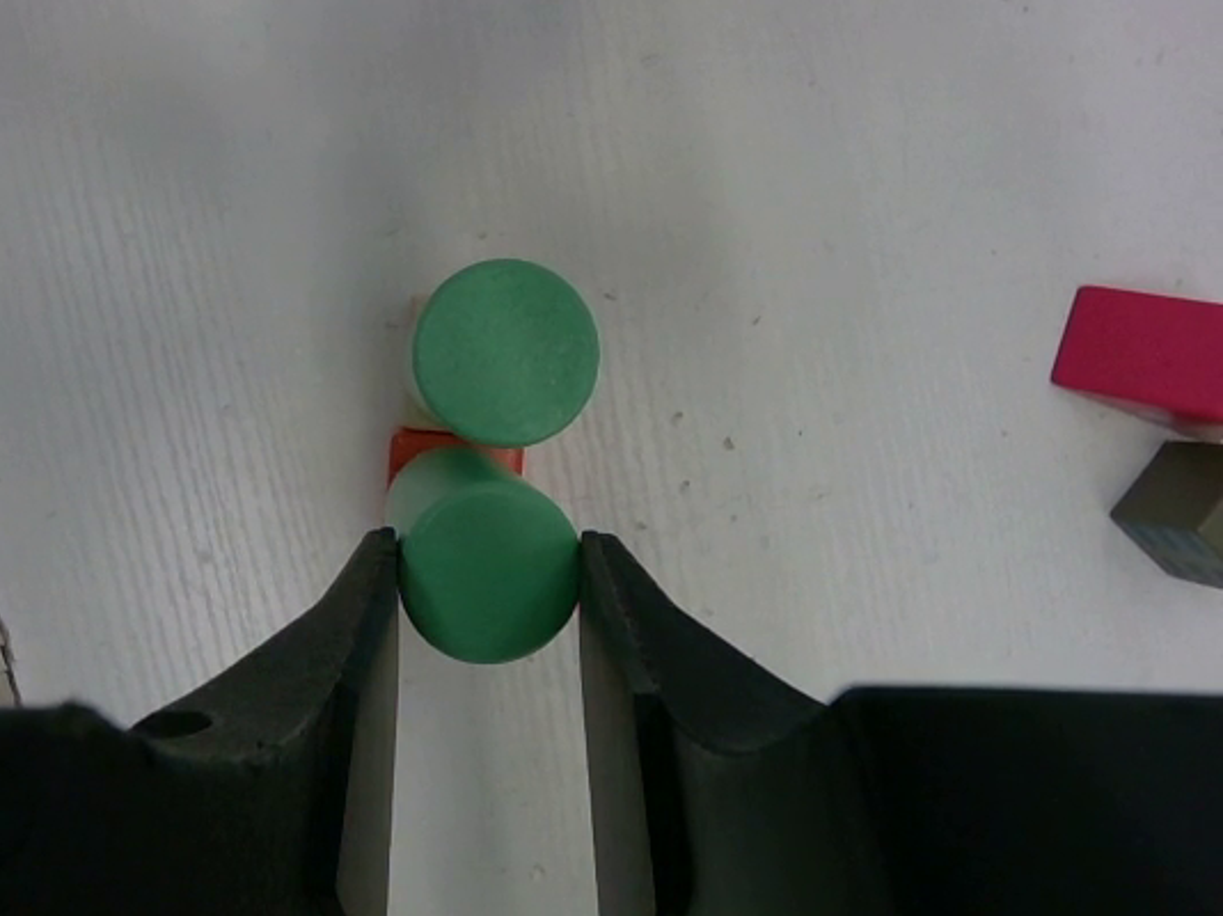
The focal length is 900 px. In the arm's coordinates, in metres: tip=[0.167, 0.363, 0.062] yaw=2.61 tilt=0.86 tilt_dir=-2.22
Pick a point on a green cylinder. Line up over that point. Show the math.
Green cylinder: pixel (486, 569)
Where the gripper would land: (499, 530)
Error right in the picture: about -0.003 m
Error up in the picture: about -0.004 m
Picture right, in the arm's axes = (cos(yaw), sin(yaw)) = (cos(2.61), sin(2.61)) = (-0.862, 0.507)
Picture up, in the arm's axes = (-sin(yaw), cos(yaw)) = (-0.507, -0.862)
Move = error right * picture right + error up * picture up = -0.003 * (-0.862, 0.507) + (-0.004) * (-0.507, -0.862) = (0.005, 0.002) m
New position = tip + move = (0.167, 0.363) + (0.005, 0.002) = (0.172, 0.365) m
Length of the move = sqrt(0.005^2 + 0.002^2) = 0.005 m
Lined up before moving (within 0.02 m)? 0.005 < 0.02, so yes
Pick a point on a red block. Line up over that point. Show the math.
Red block: pixel (1143, 351)
Where the gripper would land: (499, 530)
Error right in the picture: about 0.180 m
Error up in the picture: about 0.035 m
Picture right, in the arm's axes = (cos(yaw), sin(yaw)) = (cos(2.61), sin(2.61)) = (-0.862, 0.507)
Picture up, in the arm's axes = (-sin(yaw), cos(yaw)) = (-0.507, -0.862)
Move = error right * picture right + error up * picture up = 0.180 * (-0.862, 0.507) + 0.035 * (-0.507, -0.862) = (-0.173, 0.061) m
New position = tip + move = (0.167, 0.363) + (-0.173, 0.061) = (-0.006, 0.424) m
Length of the move = sqrt((-0.173)^2 + 0.061^2) = 0.183 m
Lined up before moving (within 0.02 m)? 0.183 >= 0.02, so no
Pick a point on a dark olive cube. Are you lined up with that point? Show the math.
Dark olive cube: pixel (1169, 511)
Where the gripper would land: (499, 530)
Error right in the picture: about 0.187 m
Error up in the picture: about -0.007 m, after correcting for the viewing angle (in raw pixels, the point is above the landing spot)
Picture right, in the arm's axes = (cos(yaw), sin(yaw)) = (cos(2.61), sin(2.61)) = (-0.862, 0.507)
Picture up, in the arm's axes = (-sin(yaw), cos(yaw)) = (-0.507, -0.862)
Move = error right * picture right + error up * picture up = 0.187 * (-0.862, 0.507) + (-0.007) * (-0.507, -0.862) = (-0.158, 0.101) m
New position = tip + move = (0.167, 0.363) + (-0.158, 0.101) = (0.009, 0.464) m
Length of the move = sqrt((-0.158)^2 + 0.101^2) = 0.188 m
Lined up (within 0.02 m)? 0.188 >= 0.02, so no
